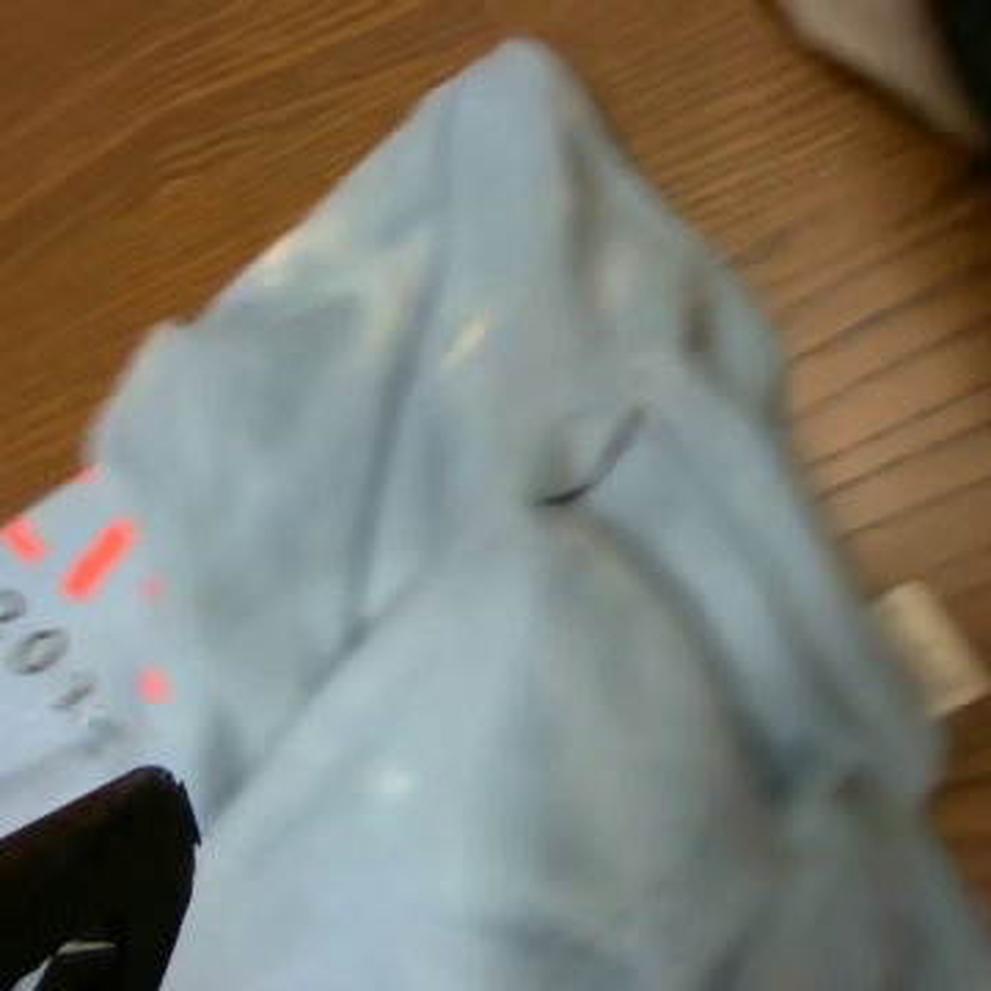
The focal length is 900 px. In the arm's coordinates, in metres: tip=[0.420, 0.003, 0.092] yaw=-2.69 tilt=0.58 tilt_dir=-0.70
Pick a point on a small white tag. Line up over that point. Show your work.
Small white tag: at (923, 648)
Where the gripper would land: (712, 717)
Error right in the picture ≈ 0.040 m
Error up in the picture ≈ 0.012 m
Picture right, in the arm's axes = (cos(yaw), sin(yaw)) = (cos(-2.69), sin(-2.69)) = (-0.900, -0.436)
Picture up, in the arm's axes = (-sin(yaw), cos(yaw)) = (0.436, -0.900)
Move = error right * picture right + error up * picture up = 0.040 * (-0.900, -0.436) + 0.012 * (0.436, -0.900) = (-0.031, -0.028) m
New position = tip + move = (0.420, 0.003) + (-0.031, -0.028) = (0.389, -0.025) m
Length of the move = sqrt((-0.031)^2 + (-0.028)^2) = 0.042 m
Lined up before the move (within 0.02 m)? 0.042 >= 0.02, so no
